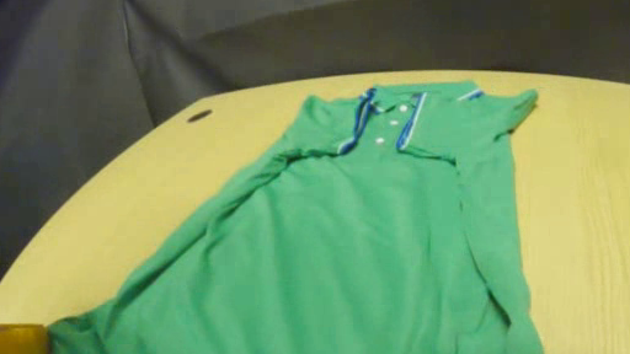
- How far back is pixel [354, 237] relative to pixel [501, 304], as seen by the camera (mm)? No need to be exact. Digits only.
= 100
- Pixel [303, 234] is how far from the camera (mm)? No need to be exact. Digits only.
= 326
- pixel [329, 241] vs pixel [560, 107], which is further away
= pixel [560, 107]
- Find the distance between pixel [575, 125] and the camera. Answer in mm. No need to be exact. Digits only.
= 386
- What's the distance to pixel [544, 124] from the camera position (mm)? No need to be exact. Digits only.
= 402
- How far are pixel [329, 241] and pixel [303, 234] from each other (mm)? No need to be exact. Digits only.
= 28
